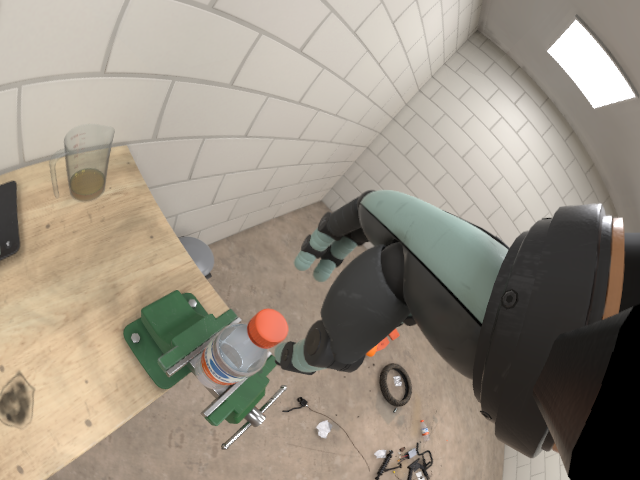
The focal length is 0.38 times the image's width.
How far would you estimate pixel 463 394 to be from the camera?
2.237 meters

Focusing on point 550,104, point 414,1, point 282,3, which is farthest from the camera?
point 550,104

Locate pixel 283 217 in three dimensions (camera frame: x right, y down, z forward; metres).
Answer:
(-0.359, -0.221, 2.348)

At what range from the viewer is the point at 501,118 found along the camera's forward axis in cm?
176.2

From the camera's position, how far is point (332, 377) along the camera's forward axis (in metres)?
1.504

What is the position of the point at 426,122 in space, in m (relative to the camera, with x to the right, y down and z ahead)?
(1.128, -1.245, 2.174)

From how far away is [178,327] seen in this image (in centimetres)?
30.5

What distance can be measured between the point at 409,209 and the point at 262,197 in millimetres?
1684

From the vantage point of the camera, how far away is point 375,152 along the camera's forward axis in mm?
2547

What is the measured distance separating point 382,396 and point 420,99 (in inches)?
112.57

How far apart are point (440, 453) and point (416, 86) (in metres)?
3.604

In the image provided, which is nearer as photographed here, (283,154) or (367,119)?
(283,154)

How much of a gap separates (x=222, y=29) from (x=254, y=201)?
1.232 meters

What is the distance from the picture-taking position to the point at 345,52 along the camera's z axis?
912 millimetres

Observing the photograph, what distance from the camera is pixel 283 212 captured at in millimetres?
2325

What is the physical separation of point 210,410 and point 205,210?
3.878 ft

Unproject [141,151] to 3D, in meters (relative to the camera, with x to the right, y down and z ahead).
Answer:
(-0.589, -0.292, 0.606)

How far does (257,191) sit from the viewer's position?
1.545 metres

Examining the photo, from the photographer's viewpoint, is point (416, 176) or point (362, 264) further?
point (416, 176)

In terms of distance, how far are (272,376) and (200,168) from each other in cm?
120.4

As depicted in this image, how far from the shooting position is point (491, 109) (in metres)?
1.783

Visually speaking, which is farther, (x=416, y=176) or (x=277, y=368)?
(x=416, y=176)

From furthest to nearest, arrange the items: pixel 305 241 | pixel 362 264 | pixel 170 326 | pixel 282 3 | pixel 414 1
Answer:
1. pixel 414 1
2. pixel 282 3
3. pixel 170 326
4. pixel 305 241
5. pixel 362 264
